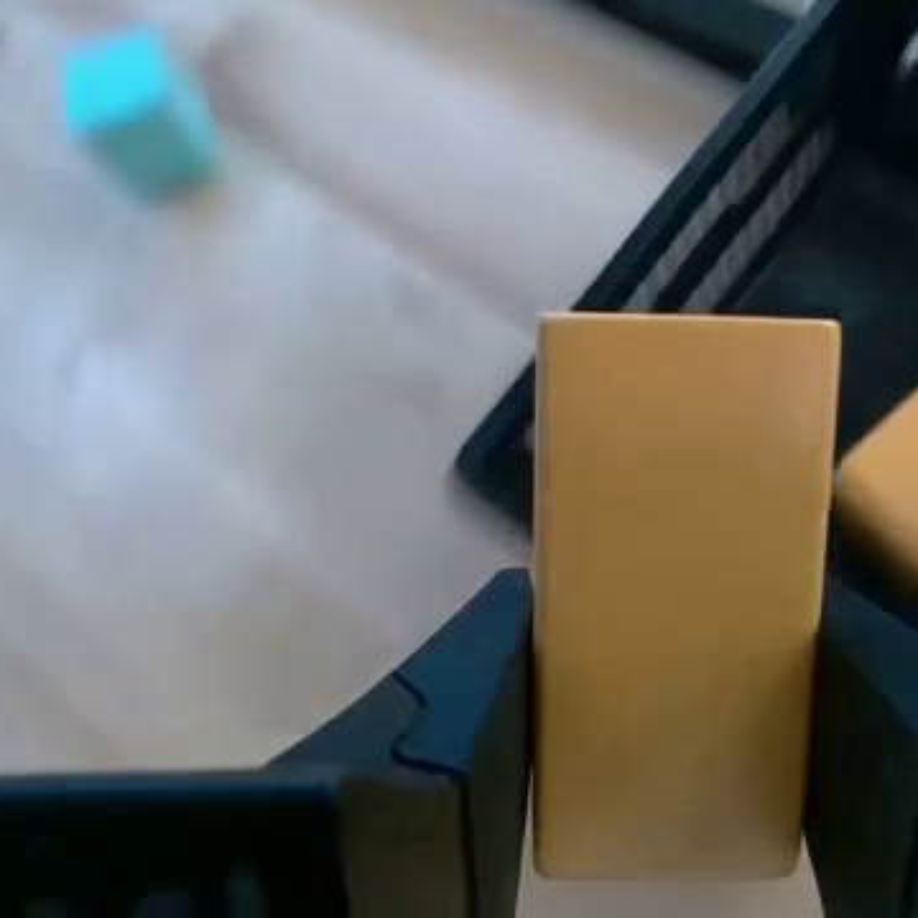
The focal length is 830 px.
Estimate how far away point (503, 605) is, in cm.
9.2
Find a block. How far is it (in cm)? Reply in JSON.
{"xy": [689, 399], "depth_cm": 8.0}
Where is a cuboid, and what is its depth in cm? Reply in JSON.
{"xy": [133, 100], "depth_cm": 24.0}
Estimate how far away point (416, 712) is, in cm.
6.7
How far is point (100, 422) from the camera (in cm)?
24.0
